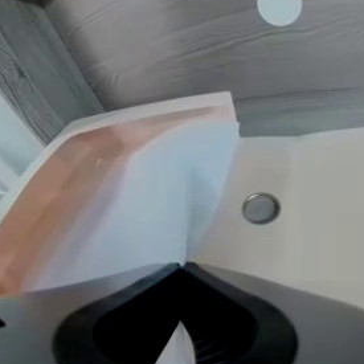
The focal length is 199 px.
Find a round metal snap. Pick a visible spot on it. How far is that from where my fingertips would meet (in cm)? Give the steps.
Where the fingertips would meet: pixel (173, 262), depth ≈ 10.7 cm
Round metal snap: pixel (260, 208), depth ≈ 14.7 cm
Ahead = object depth - fingertip depth = 14.7 - 10.7 = 4.0 cm
Right of the fingertips ≈ 6.4 cm
Down from the fingertips ≈ -2.2 cm
Distance = √(ahead² + right² + down²) = √(4.0² + 6.4² + (-2.2)²) = 7.9 cm
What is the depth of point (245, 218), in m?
0.146
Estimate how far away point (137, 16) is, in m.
0.215
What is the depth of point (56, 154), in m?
0.202
